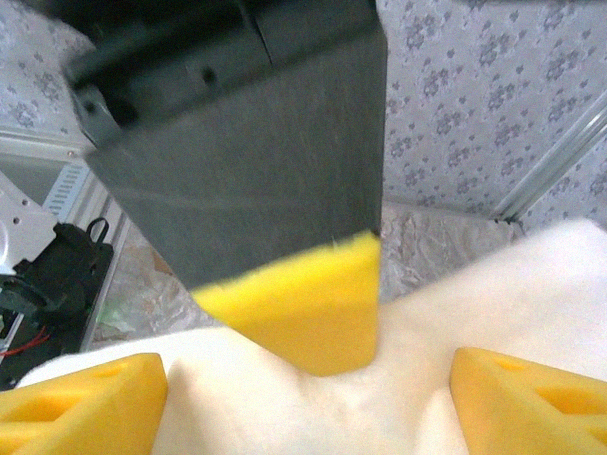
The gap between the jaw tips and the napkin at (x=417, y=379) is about 2.8 cm.
